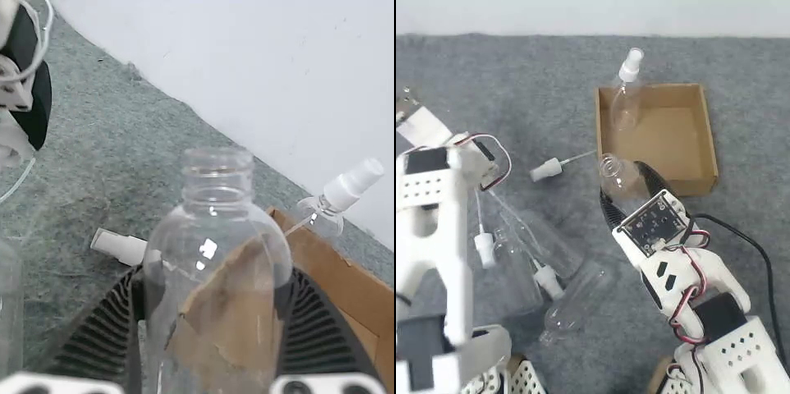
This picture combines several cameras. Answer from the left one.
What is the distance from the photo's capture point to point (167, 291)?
114 millimetres

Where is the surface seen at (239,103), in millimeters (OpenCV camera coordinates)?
(56, -123, 484)

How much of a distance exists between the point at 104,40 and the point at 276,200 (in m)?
0.364

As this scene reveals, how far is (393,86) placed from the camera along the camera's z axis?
0.375 meters

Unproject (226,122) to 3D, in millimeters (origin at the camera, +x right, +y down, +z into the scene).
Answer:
(40, -103, 503)

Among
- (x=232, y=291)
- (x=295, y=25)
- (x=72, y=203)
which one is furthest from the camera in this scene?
(x=295, y=25)

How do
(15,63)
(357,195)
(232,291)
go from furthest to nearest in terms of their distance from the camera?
(357,195) → (15,63) → (232,291)

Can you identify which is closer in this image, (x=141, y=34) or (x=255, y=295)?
(x=255, y=295)

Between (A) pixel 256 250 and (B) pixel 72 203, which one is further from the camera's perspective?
(B) pixel 72 203

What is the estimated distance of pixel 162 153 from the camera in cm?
42.4

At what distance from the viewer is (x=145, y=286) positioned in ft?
0.401

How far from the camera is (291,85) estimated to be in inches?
17.13

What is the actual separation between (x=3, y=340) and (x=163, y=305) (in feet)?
0.563

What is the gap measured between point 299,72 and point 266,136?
0.294 feet

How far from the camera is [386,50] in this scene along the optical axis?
0.366 meters

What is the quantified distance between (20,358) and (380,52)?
408 mm

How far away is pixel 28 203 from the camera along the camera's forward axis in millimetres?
319

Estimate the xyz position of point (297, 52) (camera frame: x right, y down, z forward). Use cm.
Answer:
(11.5, -16.5, 41.7)

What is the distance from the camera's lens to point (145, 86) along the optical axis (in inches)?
20.65

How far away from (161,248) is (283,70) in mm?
375

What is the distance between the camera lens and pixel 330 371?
0.079 meters

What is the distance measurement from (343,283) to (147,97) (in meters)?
0.342
